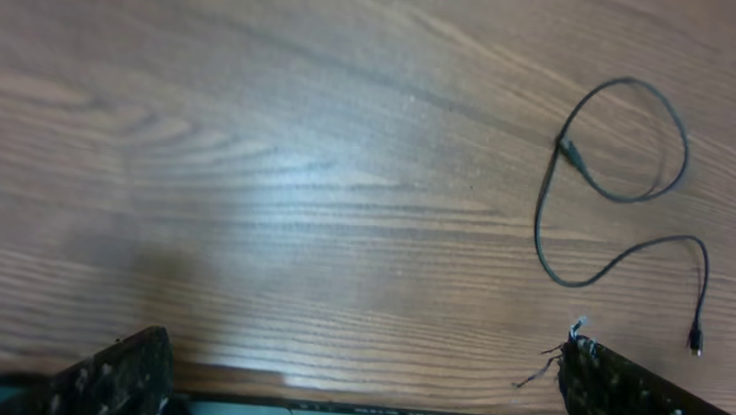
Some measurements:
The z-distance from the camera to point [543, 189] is forty-two centimetres.
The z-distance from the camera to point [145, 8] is thirty-one centimetres.
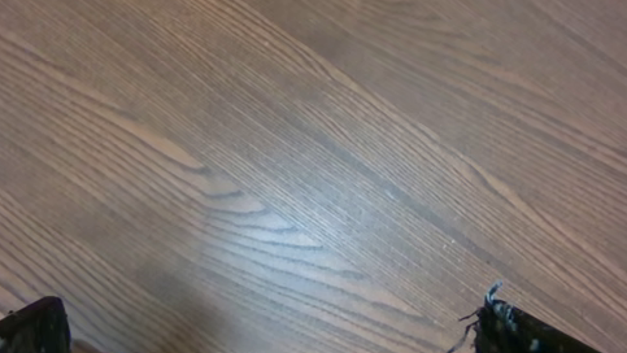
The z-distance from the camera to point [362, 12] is forty-six centimetres.
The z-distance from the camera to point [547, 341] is eight centimetres.
